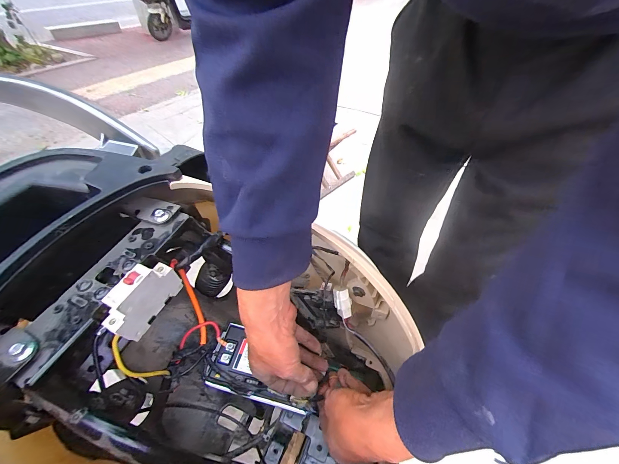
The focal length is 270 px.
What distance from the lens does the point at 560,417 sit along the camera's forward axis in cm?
13.5

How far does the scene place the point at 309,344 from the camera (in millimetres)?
368

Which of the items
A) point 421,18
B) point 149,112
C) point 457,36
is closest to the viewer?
point 457,36

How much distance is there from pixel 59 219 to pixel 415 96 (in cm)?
47.2

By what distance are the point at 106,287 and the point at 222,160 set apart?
0.593ft

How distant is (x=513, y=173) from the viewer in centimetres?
37.2

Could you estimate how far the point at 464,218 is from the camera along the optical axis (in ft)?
1.491

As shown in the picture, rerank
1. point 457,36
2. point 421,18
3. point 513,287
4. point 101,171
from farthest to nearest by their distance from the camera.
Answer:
point 421,18
point 457,36
point 101,171
point 513,287

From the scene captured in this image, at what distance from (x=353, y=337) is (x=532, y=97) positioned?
44.3 cm

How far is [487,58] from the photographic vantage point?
0.338 metres

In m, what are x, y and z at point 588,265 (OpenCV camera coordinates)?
(0.132, 0.016, 0.128)

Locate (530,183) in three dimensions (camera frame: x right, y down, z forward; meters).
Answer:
(0.295, -0.065, 0.360)

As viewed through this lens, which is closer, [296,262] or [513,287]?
[513,287]

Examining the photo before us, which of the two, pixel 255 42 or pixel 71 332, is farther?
pixel 71 332

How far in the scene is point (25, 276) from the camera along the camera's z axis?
240 mm

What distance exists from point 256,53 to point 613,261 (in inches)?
8.47

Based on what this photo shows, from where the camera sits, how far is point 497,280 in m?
0.166

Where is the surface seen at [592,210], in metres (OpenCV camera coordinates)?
(0.137, -0.011, 0.131)

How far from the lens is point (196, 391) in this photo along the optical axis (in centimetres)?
42.1

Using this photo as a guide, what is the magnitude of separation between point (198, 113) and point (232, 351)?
2432 mm

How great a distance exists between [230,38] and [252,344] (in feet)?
0.872

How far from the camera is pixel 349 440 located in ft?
0.781

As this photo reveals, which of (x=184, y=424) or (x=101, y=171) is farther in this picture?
(x=184, y=424)
